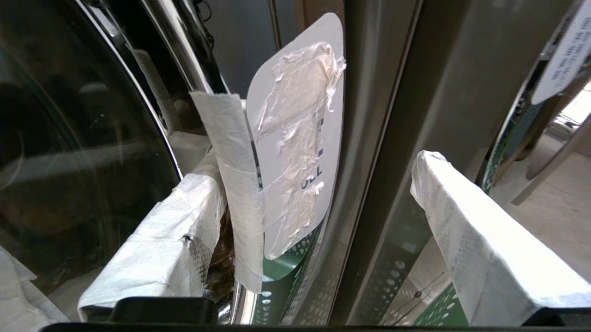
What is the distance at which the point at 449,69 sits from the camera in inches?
7.68

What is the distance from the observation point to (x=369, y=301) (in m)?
0.394

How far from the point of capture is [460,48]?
0.186 metres

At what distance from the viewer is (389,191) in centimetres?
26.6

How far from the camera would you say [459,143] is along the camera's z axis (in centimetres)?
24.0

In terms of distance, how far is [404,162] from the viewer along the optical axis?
0.801 feet

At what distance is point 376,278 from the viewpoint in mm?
361
